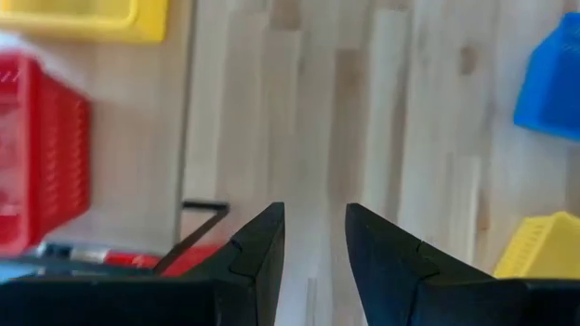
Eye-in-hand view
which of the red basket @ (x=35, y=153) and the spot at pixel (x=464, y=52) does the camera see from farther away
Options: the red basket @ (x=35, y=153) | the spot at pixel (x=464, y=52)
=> the spot at pixel (x=464, y=52)
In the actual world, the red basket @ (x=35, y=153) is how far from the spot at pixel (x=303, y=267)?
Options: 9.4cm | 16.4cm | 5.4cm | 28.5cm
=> 28.5cm
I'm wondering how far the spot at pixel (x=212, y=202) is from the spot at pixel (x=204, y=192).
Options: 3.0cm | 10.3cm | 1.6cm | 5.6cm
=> 1.6cm
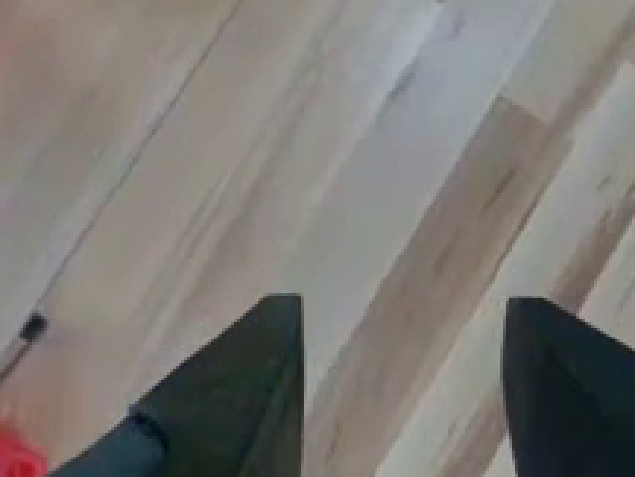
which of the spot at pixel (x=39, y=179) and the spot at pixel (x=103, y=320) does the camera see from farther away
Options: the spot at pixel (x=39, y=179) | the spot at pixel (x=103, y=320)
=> the spot at pixel (x=103, y=320)
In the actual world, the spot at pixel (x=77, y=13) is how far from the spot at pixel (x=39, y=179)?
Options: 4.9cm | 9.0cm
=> 4.9cm
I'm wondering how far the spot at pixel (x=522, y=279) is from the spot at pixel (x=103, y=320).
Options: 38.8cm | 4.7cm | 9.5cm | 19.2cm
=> 19.2cm
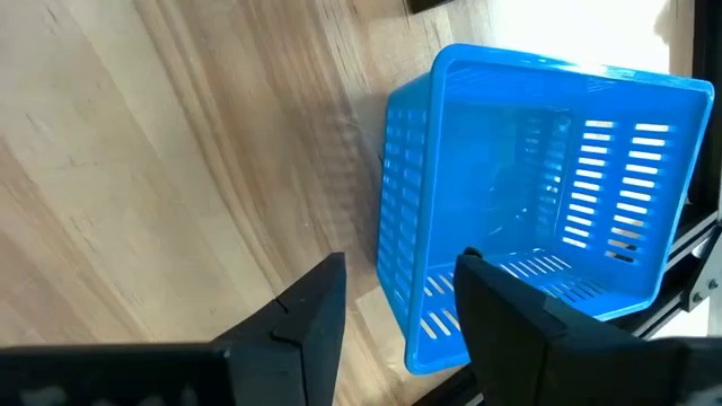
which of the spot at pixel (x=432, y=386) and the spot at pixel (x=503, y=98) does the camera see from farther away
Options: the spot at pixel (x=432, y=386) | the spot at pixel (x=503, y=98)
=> the spot at pixel (x=432, y=386)
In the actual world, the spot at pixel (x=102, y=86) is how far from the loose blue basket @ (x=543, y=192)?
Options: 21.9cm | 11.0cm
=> 21.9cm
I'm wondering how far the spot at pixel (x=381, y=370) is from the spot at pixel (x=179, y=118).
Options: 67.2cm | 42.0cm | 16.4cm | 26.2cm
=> 16.4cm
